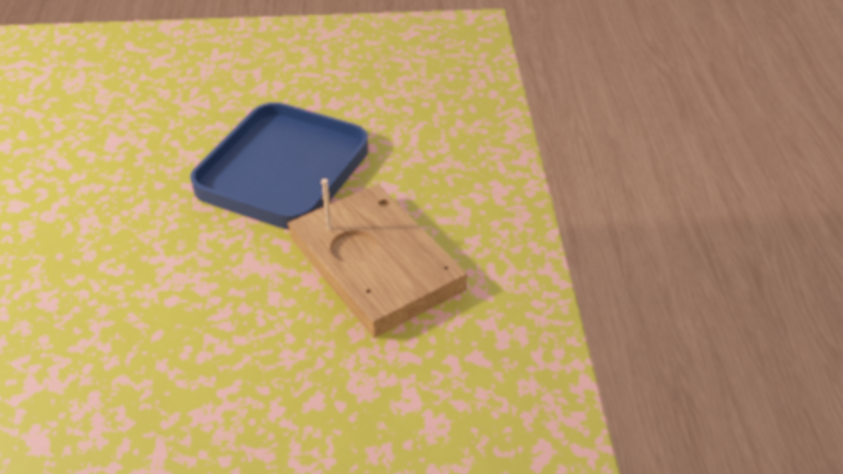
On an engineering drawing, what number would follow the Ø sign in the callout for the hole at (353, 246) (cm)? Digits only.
4
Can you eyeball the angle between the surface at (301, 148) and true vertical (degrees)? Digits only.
90
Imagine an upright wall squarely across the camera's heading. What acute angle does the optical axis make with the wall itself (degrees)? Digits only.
46
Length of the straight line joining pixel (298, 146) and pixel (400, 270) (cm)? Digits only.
24
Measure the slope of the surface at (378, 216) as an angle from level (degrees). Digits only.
1
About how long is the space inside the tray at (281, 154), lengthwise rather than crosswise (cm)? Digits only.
15
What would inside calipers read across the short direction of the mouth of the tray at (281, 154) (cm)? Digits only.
13
